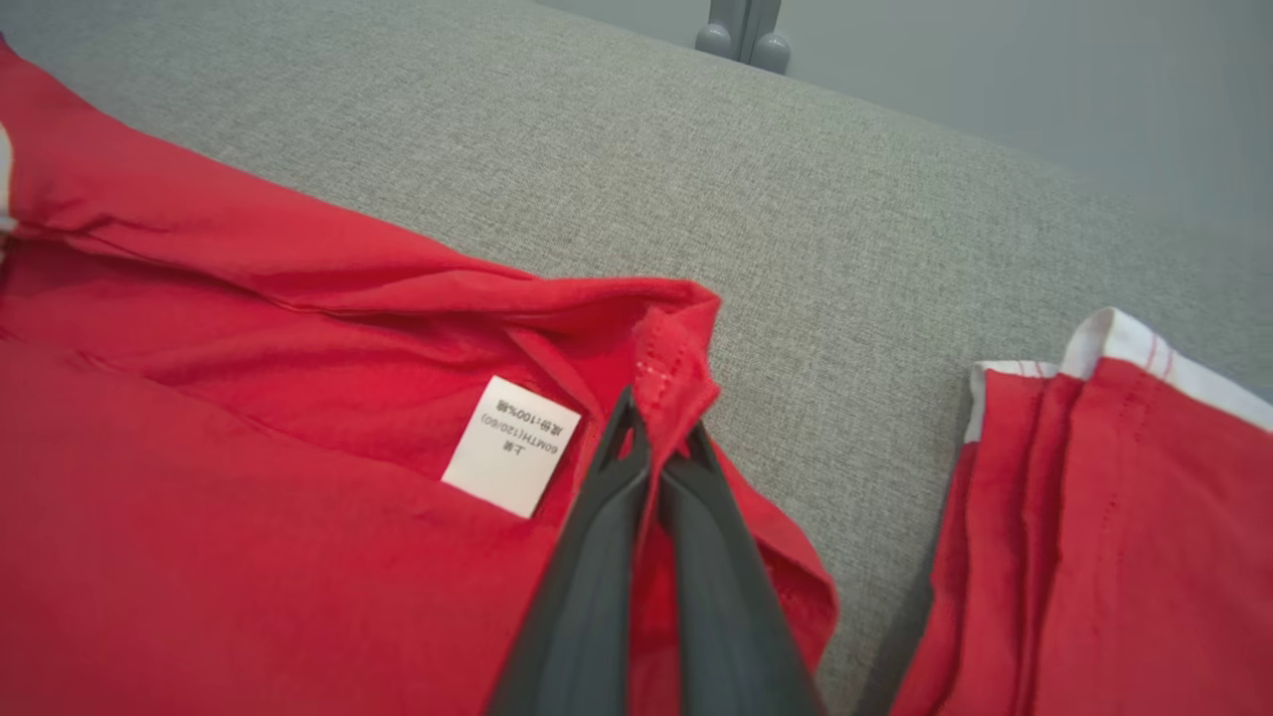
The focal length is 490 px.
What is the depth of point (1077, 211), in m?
0.216
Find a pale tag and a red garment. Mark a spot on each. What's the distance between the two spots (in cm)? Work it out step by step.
Pale tag: pixel (519, 431), depth ≈ 12.5 cm
Red garment: pixel (259, 344), depth ≈ 14.0 cm
Difference across the image ≈ 8.4 cm
Depth difference = 14.0 − 12.5 = 1.5 cm
Straight-line distance = √(difference across the image² + depth difference²) = √(8.4² + 1.5²) = 8.5 cm
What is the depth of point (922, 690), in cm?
9.5
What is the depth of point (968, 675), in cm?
9.0
